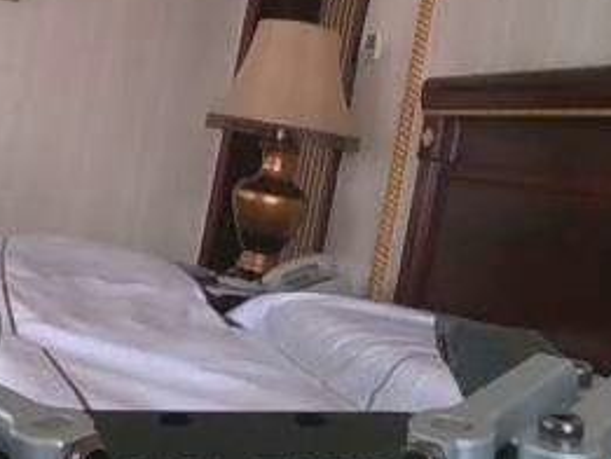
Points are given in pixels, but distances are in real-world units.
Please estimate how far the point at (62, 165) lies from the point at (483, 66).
Around 1969 mm
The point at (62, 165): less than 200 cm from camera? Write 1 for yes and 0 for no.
0
